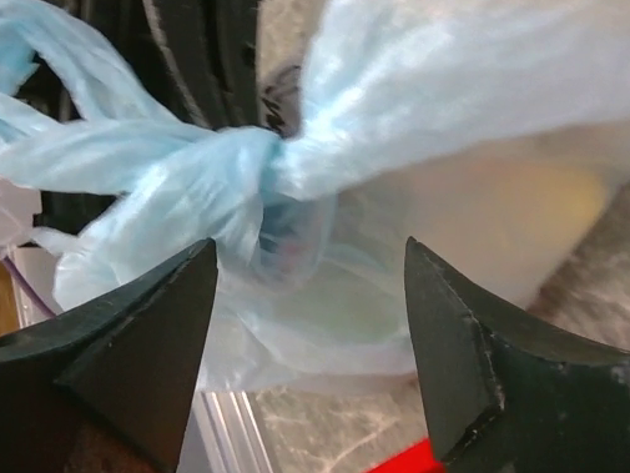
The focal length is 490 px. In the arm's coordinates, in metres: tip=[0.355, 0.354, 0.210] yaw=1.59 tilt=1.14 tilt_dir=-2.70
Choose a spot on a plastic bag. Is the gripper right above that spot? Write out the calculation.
Plastic bag: at (499, 28)
Where the gripper would land: (482, 247)
Gap right in the image ~ 0.048 m
Gap up in the image ~ 0.066 m
Image right, in the arm's axes = (cos(yaw), sin(yaw)) = (cos(1.59), sin(1.59)) = (-0.019, 1.000)
Image up, in the arm's axes = (-sin(yaw), cos(yaw)) = (-1.000, -0.019)
Move = gap right * image right + gap up * image up = 0.048 * (-0.019, 1.000) + 0.066 * (-1.000, -0.019) = (-0.067, 0.047) m
Goal = tip + move = (0.355, 0.354) + (-0.067, 0.047) = (0.288, 0.401) m
Length of the move = sqrt((-0.067)**2 + 0.047**2) = 0.082 m
Lined up (within 0.02 m)? 0.082 >= 0.02, so no
